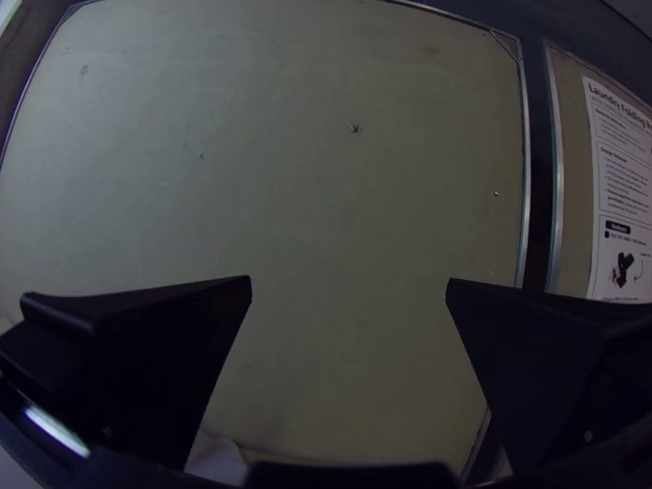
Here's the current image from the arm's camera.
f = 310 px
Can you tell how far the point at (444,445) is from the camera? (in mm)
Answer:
Depth: 526 mm.
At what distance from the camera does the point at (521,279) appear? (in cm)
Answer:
Estimated at 53.3 cm.
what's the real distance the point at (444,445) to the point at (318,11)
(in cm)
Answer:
roughly 101.4 cm
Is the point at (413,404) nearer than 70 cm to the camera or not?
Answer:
Yes
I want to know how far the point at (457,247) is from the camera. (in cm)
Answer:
54.7 cm from the camera.
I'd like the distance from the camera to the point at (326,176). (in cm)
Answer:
It's 55.8 cm away.
